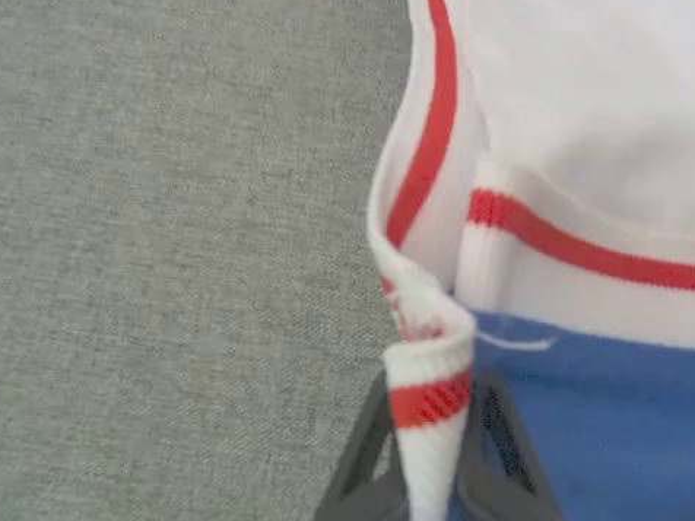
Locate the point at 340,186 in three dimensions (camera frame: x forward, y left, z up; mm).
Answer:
(175, 1, 18)

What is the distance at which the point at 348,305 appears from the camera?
16.1cm

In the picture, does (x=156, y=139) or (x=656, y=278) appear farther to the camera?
(x=156, y=139)

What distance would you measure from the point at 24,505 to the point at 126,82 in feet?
0.336

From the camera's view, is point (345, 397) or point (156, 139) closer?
point (345, 397)

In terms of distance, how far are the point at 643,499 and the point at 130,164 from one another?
13.6 centimetres

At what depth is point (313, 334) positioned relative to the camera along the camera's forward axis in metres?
0.158

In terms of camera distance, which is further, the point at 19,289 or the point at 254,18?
the point at 254,18

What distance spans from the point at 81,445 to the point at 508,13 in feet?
0.443

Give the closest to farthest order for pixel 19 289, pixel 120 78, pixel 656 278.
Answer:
pixel 656 278, pixel 19 289, pixel 120 78

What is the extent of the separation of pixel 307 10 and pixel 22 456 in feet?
0.432

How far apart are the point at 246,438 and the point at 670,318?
9.0 centimetres

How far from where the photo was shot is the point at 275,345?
0.157 meters

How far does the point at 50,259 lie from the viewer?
0.168 m

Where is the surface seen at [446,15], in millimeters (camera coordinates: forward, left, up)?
(177, -24, 60)

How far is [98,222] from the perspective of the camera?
6.77 inches

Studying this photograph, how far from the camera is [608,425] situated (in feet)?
0.454

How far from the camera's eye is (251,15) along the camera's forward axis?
0.674ft

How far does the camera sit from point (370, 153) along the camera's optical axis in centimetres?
17.9

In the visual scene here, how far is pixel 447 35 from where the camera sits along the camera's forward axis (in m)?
0.173

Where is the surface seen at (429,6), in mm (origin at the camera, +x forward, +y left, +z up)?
(180, -20, 63)

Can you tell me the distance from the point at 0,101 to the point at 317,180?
0.263 ft

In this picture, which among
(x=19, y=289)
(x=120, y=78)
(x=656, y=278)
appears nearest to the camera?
(x=656, y=278)
